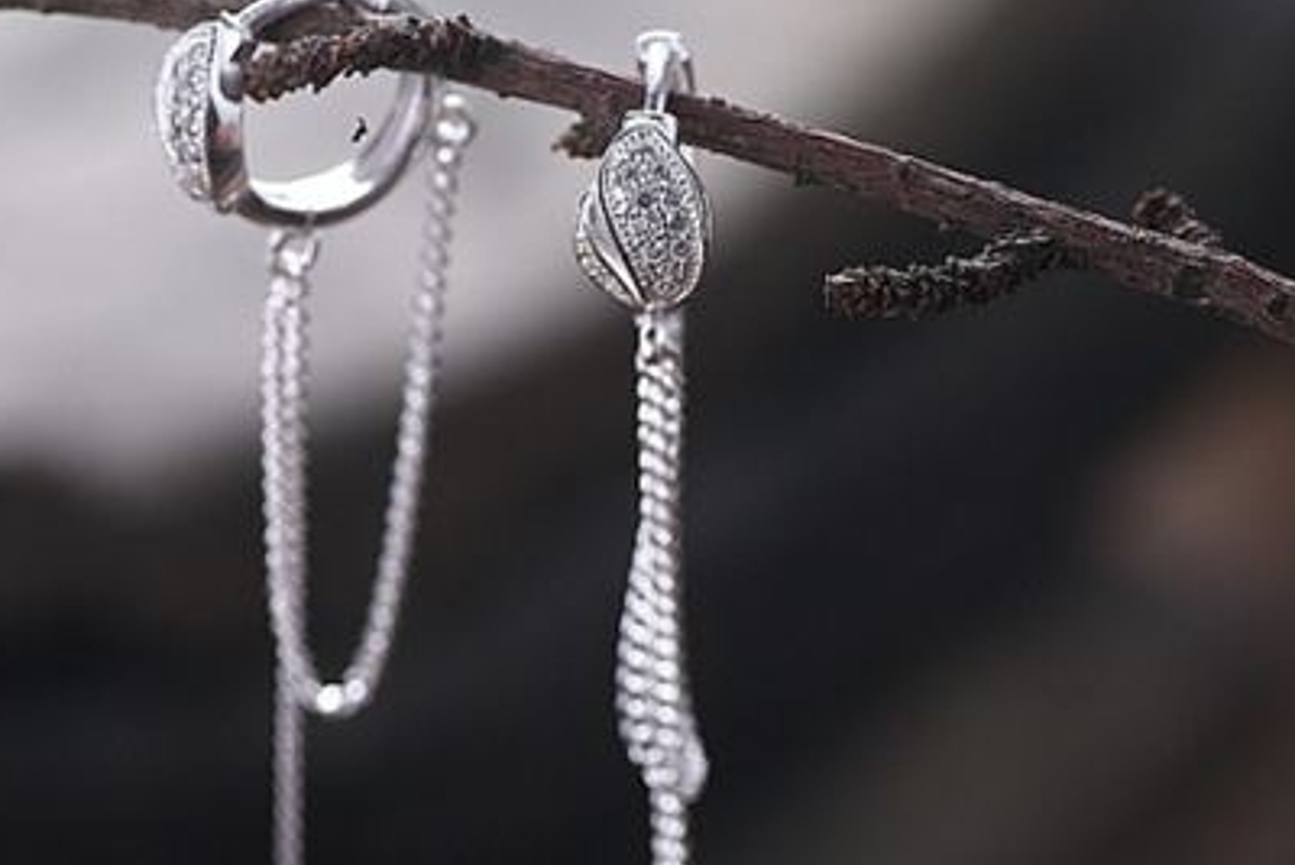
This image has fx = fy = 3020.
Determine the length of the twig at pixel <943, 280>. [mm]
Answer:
10 mm
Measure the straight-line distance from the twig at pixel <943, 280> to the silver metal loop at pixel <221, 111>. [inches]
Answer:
1.5 in
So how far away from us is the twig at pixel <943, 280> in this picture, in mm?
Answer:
129 mm
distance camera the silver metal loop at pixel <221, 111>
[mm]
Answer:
148 mm
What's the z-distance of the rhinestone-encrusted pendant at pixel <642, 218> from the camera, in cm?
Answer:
14.1 cm
